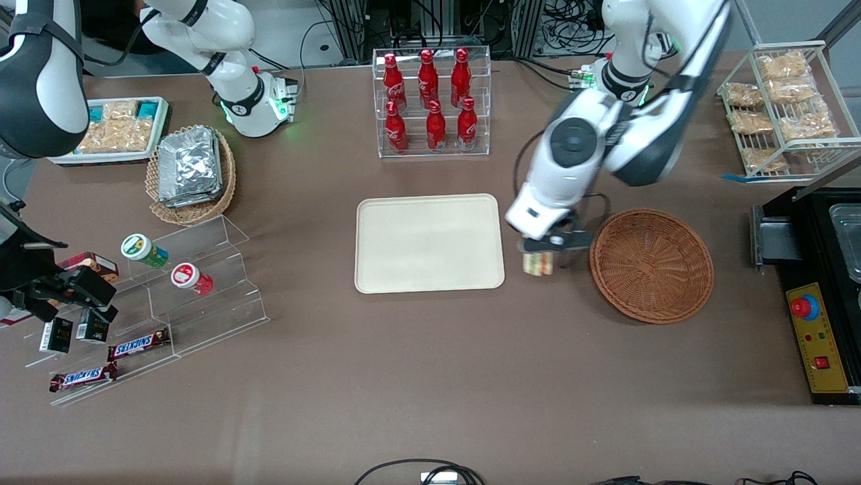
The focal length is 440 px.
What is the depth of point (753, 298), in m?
1.058
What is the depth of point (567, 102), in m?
0.637
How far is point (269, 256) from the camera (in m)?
1.161
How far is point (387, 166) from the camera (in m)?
1.250
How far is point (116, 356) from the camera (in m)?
1.031
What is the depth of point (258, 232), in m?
1.186
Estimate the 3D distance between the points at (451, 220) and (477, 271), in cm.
15.7
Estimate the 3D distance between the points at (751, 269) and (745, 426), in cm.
36.8
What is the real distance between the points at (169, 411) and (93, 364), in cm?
23.8
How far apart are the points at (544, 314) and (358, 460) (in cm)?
53.4
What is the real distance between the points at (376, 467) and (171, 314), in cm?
62.8
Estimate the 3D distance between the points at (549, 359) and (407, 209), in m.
0.520
